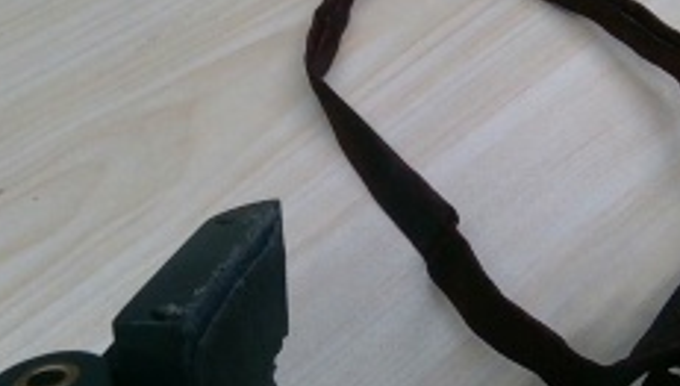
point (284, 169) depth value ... 0.182 m
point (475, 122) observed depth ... 0.180 m
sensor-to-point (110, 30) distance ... 0.222 m
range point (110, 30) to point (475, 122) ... 0.125 m
